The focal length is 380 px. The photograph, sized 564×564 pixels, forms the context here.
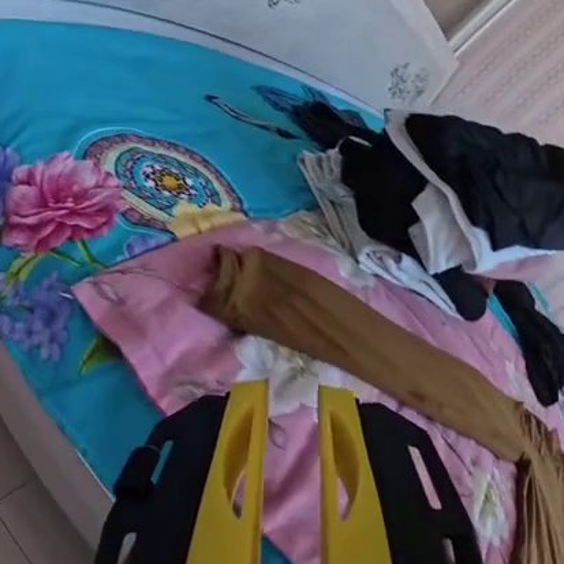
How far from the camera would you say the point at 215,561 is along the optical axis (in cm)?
5.8

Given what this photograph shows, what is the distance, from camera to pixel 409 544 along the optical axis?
0.060 meters

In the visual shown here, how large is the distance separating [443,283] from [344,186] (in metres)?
0.205

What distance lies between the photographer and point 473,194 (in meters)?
0.406

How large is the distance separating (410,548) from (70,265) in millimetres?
283

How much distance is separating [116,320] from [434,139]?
392 mm

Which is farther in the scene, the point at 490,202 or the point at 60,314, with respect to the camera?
the point at 490,202

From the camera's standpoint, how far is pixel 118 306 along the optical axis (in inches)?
9.83

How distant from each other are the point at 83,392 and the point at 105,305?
0.061 metres

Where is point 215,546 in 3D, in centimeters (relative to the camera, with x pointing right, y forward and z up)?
(-1.4, 6.1, -4.9)

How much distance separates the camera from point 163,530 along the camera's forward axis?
6.4 cm

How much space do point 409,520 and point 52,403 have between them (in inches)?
9.73

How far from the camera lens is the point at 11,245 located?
0.265 metres

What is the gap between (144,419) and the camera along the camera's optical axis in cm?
23.5

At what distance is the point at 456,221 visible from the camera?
41.4 cm

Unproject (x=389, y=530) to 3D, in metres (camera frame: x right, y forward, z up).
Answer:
(0.022, 0.064, -0.049)

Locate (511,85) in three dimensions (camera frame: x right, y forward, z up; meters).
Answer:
(1.137, 1.699, 1.090)

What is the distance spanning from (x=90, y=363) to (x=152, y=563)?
0.696 ft

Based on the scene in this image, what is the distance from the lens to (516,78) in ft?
5.493
